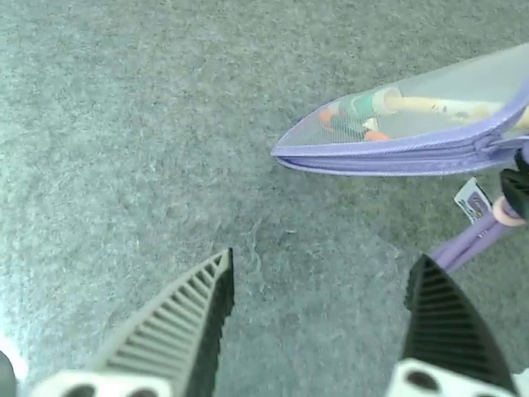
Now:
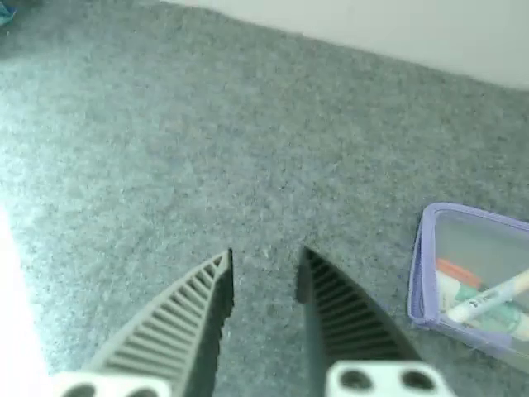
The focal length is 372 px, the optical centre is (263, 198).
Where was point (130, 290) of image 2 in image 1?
[37, 233]
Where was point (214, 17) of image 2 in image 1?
out of view
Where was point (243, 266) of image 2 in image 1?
[136, 184]
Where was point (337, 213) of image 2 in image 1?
[212, 115]
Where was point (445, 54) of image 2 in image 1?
out of view
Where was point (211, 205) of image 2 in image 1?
[90, 138]
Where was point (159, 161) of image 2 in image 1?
[24, 109]
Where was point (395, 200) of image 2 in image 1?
[261, 89]
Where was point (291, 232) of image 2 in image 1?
[173, 143]
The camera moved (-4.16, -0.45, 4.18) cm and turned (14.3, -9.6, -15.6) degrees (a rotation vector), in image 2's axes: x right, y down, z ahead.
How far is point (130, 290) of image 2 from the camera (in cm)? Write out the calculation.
In image 1: (37, 233)
Lens distortion: small
With the camera's turn undone = (37, 233) rotated by (-14.3, 9.6, 15.6) degrees = (96, 270)
Parallax in x = 96 - 130 = -34 px
Pixels from centre = 96 - 263 = -167 px
Depth = (focal length × move right - pixels from centre × move ahead) / parallax = (372 × (-4.16) - (-167) × 4.18) / (-34) = (-1547.52 - (-698.06)) / (-34) = -849.46 / (-34) = 25.0 cm
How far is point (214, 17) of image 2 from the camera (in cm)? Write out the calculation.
In image 1: out of view, so can't triangulate
Depth by eye ≈ 43.0 cm
